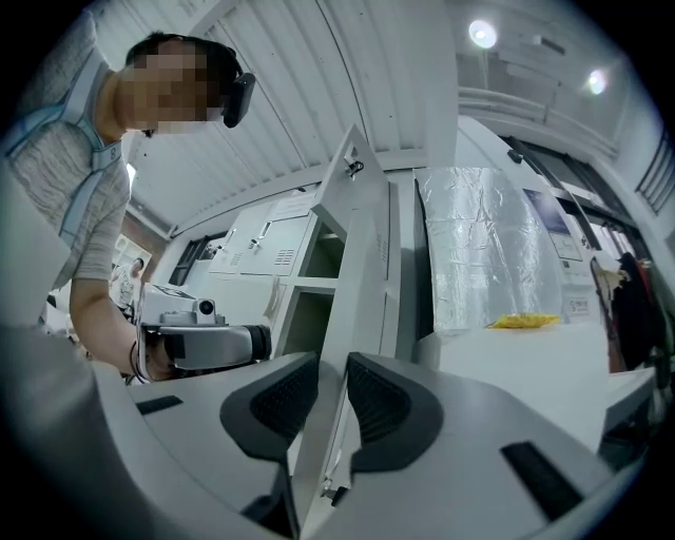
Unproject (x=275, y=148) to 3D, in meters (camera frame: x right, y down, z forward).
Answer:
(-0.611, -1.367, 1.388)

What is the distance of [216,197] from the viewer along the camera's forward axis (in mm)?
2150

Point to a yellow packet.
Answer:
(525,320)

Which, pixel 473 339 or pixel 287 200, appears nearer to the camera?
pixel 473 339

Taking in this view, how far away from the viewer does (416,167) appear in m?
1.149

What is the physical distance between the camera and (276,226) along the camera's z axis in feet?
2.101

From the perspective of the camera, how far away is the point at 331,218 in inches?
9.16

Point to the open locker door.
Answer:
(363, 242)

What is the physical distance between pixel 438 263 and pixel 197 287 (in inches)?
117.15

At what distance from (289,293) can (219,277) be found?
1.410ft

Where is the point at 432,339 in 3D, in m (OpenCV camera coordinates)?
(0.205, 0.130, 0.283)

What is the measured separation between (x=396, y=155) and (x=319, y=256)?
4.361ft

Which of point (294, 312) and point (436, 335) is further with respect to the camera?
point (294, 312)

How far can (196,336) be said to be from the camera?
0.082 m

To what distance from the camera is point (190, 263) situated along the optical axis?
253.8 centimetres

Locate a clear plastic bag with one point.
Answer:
(490,249)

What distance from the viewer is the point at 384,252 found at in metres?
0.392

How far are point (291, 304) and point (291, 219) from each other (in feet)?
1.186

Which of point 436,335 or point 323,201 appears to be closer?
point 323,201

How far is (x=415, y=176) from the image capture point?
561 mm
